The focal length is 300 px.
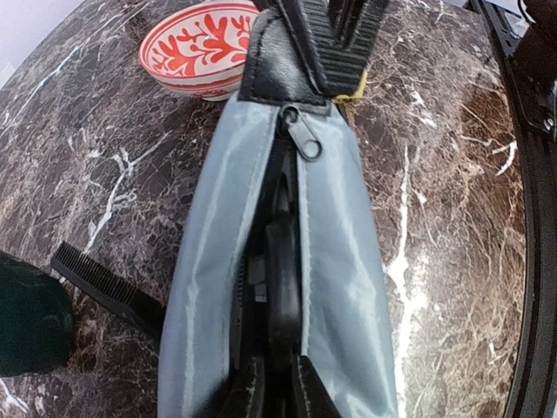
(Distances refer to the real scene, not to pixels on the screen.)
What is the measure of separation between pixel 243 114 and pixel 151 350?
0.16 metres

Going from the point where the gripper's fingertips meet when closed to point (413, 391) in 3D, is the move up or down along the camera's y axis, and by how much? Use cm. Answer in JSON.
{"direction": "down", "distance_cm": 5.9}

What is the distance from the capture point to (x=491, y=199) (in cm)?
19.4

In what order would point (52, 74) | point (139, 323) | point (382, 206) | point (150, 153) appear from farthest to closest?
point (52, 74) > point (150, 153) > point (382, 206) > point (139, 323)

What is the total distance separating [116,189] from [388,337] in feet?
0.72

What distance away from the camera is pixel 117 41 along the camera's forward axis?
31.3 cm

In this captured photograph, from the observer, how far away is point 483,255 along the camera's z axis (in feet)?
0.58

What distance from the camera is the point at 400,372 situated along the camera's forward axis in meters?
0.15

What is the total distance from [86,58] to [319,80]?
37.6 cm

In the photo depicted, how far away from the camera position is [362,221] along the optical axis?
93 millimetres

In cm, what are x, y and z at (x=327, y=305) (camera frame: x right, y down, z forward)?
(1.7, 2.9, 8.8)

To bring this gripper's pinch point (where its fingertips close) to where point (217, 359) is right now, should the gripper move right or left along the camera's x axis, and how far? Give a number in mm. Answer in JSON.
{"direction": "left", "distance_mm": 18}

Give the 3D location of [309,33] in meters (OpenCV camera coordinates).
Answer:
(0.012, -0.053, 0.079)

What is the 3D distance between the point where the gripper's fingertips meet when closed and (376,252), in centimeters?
5.1

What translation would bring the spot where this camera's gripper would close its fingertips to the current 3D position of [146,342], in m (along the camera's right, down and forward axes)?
(-0.085, 0.033, 0.080)

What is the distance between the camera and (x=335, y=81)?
0.09 m

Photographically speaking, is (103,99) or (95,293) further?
(103,99)

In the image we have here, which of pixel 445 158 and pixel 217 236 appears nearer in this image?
pixel 217 236

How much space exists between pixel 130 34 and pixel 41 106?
14.9 centimetres

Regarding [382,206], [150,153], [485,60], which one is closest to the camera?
[382,206]

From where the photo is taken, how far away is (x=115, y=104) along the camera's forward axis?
10.25 inches

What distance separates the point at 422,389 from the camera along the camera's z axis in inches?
5.82

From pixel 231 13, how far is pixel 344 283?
0.837 feet

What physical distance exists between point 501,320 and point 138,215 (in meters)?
0.28

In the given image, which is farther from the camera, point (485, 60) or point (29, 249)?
point (485, 60)

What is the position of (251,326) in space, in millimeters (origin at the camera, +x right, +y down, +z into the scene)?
(-6, 35, 85)

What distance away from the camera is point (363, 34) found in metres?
0.09
